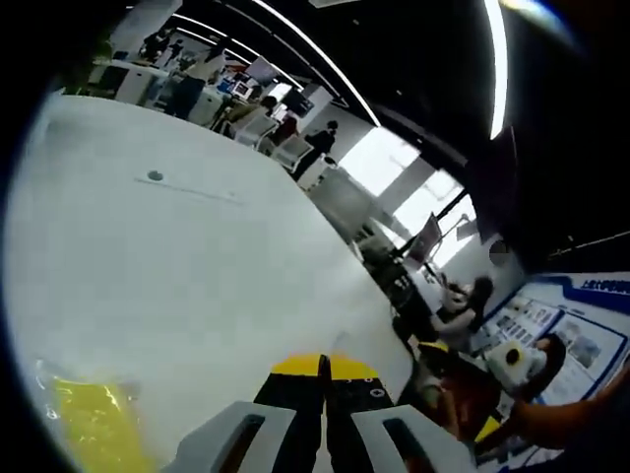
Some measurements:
<question>what's the real distance point <361, 114> to point <228, 216>
Tell me briefly.</question>
<answer>About 19.6 feet apart.</answer>
<question>Estimate how far from the lens point <398, 206> is. Tell me briefly.</question>
<answer>Roughly 14.2 feet.</answer>
<question>Estimate the distance that separates point <293, 84> and point <398, 206>. Tell me briefly.</question>
<answer>Approximately 16.5 feet.</answer>
